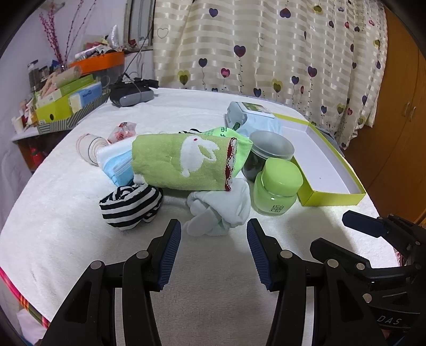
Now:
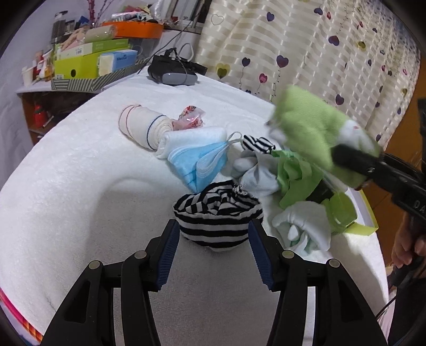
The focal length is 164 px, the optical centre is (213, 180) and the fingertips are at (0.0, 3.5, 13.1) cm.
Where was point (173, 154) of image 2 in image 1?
[104, 164]
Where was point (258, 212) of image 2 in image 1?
[140, 192]
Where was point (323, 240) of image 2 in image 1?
[231, 212]
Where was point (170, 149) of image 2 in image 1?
[103, 161]
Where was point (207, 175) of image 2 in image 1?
[120, 174]
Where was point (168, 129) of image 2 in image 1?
[101, 147]
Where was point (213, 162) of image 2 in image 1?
[128, 162]
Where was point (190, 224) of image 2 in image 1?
[104, 210]
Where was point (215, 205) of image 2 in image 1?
[115, 194]
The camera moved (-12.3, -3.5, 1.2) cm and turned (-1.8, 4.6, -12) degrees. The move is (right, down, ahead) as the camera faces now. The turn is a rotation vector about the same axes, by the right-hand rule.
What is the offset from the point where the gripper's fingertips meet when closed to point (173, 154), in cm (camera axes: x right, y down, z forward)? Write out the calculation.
Same point in image 1: (104, 164)
Lens distortion: too large to triangulate
Depth ≈ 17.8 cm
Right of the camera = (x - centre x) * depth / focal length = (173 - 213) * 17.8 / 164 = -4.3 cm
Down from the camera = (y - centre y) * depth / focal length = (154 - 180) * 17.8 / 164 = -2.8 cm
Offset = (right, down, depth) - fingertips = (-4.3, -2.8, 17.8) - (0.0, 3.5, 13.1) = (-4.3, -6.3, 4.7) cm
Between the fingers? no
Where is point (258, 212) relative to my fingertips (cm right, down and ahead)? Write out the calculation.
Same point in image 1: (140, 192)
Lens distortion: small
With the camera's turn undone = (140, 192) rotated by (1.8, -4.6, 12) degrees = (123, 170)
Disparity in x = 123 - 258 = -135 px
Pixels from centre = 123 - 213 = -90 px
Depth = (focal length * move right - pixels from centre * move ahead) / disparity = (164 * (-12.3) - (-90) * 1.2) / (-135) = (-2017.2 - (-108)) / (-135) = -1909.2 / (-135) = 14.1 cm
Right of the camera ≈ 4.1 cm
Down from the camera ≈ 2.8 cm
Offset = (right, down, depth) - fingertips = (4.1, 2.8, 14.1) - (0.0, 3.5, 13.1) = (4.1, -0.7, 1.0) cm
Between the fingers? maybe
